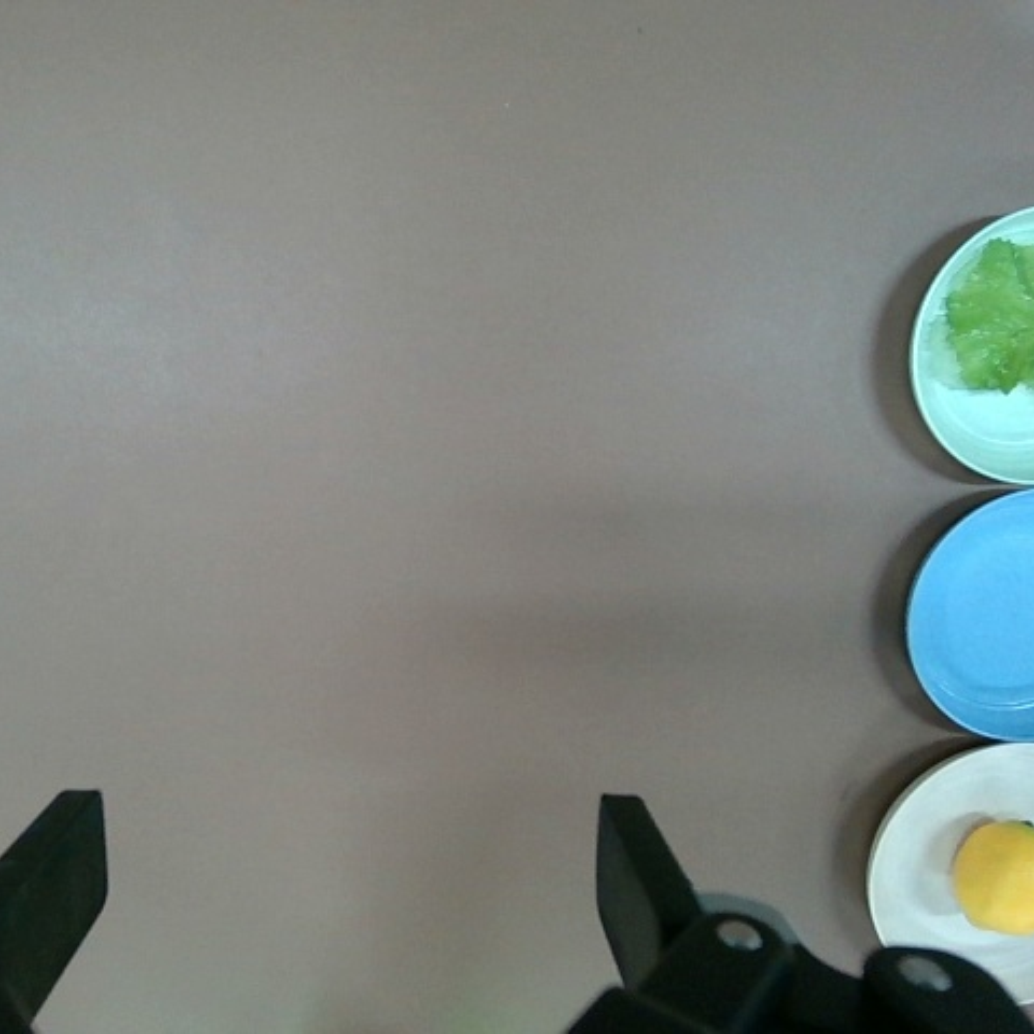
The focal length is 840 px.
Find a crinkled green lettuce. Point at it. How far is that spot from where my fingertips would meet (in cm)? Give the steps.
Where the fingertips would meet: pixel (350, 842), depth ≈ 16.4 cm
Crinkled green lettuce: pixel (1015, 311), depth ≈ 60.5 cm
Forward = object depth - fingertip depth = 60.5 - 16.4 = 44.1 cm
Right of the fingertips ≈ 45.8 cm
Down from the fingertips ≈ -22.0 cm
Straight-line distance = √(forward² + right² + down²) = √(44.1² + 45.8² + (-22.0)²) = 67.3 cm
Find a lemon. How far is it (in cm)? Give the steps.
Position in the image: (1007, 871)
Edges: (1009, 821), (1009, 933)
Size in pixels = 933 - 821 = 112 px
Real size ≈ 8.3 cm
Distance from the camera = focal length · real size / size in pixels = 840 · 8.3 / 112 = 62.3 cm
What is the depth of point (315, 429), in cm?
62.4
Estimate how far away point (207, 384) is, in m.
0.62
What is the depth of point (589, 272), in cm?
61.2
